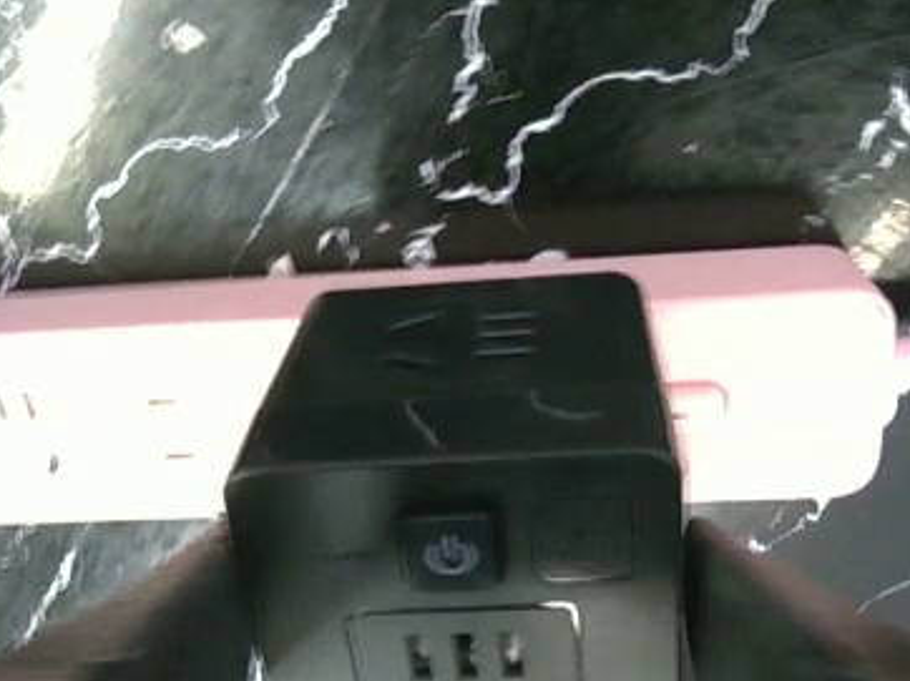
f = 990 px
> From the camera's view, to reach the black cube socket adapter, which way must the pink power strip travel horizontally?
right
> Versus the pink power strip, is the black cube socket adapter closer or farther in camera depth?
closer
